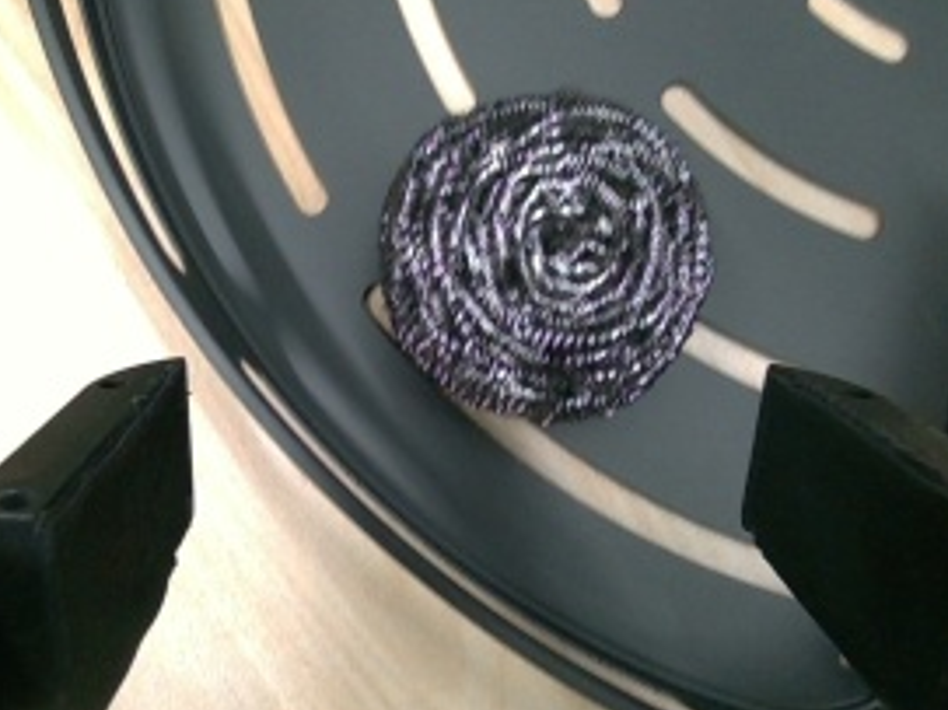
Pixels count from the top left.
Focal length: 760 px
Prompt: For my lab report, what is the width of the steel scrubber? Say it as you would aloud.
Response: Six centimetres.

Prompt: Distance of the dark slotted tray @ (876, 152) relative to the steel scrubber @ (547, 253)? Say it as you would aloud.
Response: Ten centimetres.

Prompt: How far off is the dark slotted tray from whoever took this picture? Say it as you would aloud.
Response: Seventeen centimetres.

